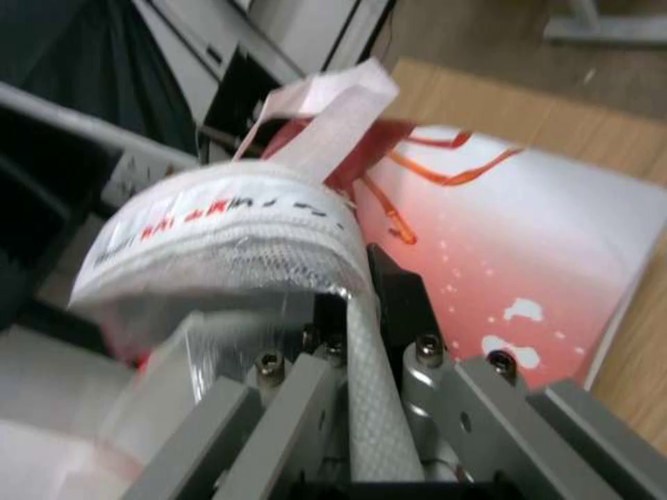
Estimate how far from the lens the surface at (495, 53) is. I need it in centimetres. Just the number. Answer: 150.3
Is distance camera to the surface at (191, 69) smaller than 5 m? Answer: yep
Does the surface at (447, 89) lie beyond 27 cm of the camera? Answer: yep
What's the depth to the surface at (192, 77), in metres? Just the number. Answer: 2.117
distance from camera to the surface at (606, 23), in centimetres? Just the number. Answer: 105.7
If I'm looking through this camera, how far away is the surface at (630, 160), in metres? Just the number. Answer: 0.260
